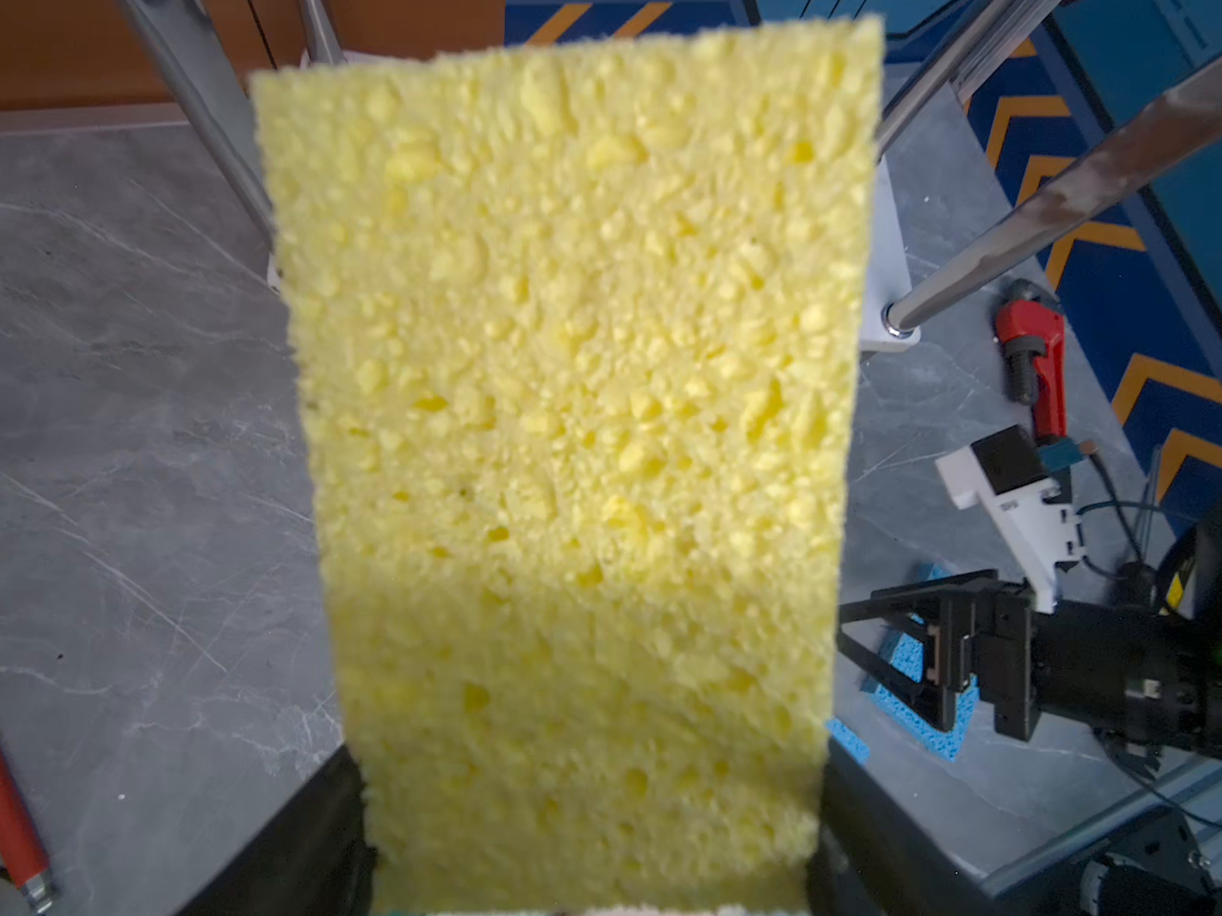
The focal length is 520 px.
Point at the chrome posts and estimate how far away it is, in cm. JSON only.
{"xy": [1120, 156], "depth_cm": 28.0}
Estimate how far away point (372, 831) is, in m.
0.082
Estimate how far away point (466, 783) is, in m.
0.081
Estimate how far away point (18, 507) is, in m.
0.338
